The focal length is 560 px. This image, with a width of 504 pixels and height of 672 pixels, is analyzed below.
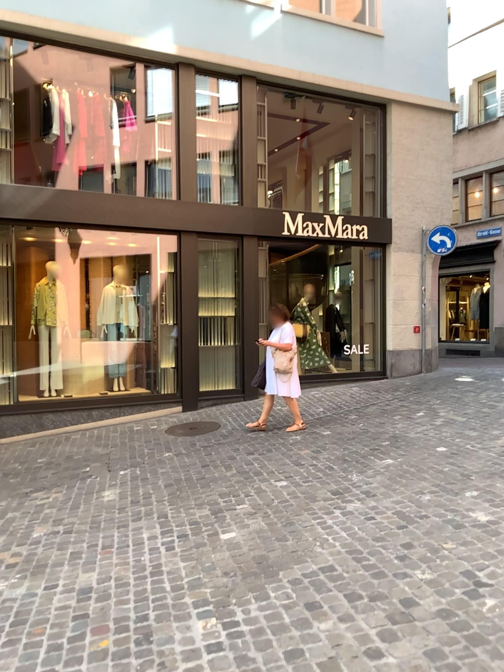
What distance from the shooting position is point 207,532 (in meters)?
3.80

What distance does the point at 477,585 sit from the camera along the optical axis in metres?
2.70

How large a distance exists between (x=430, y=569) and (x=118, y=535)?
2128 mm

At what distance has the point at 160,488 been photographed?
4.95 metres

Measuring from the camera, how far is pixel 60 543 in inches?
152

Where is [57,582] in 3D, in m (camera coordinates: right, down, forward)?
(-1.13, 1.44, 3.24)

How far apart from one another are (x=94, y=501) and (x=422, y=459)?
9.35ft

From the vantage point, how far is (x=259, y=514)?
4.03 m

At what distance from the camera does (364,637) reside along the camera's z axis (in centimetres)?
239

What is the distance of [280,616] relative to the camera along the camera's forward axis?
262cm

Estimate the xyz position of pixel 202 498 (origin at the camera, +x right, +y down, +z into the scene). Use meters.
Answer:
(-0.41, 1.34, 4.55)

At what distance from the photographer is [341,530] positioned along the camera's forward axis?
3568 millimetres

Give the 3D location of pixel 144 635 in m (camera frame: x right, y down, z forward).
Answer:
(-0.50, 1.39, 2.58)

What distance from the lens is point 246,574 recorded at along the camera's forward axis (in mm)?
3102
